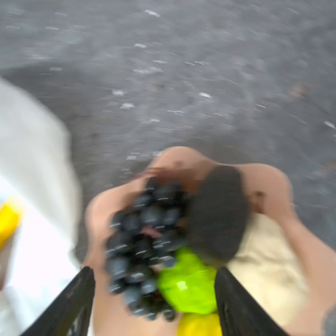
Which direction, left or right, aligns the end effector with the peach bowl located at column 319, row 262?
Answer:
right
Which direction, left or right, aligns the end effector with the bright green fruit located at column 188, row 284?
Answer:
right
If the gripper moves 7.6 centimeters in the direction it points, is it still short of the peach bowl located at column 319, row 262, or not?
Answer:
no
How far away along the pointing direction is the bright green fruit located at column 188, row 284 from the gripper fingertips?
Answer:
4.4 centimeters
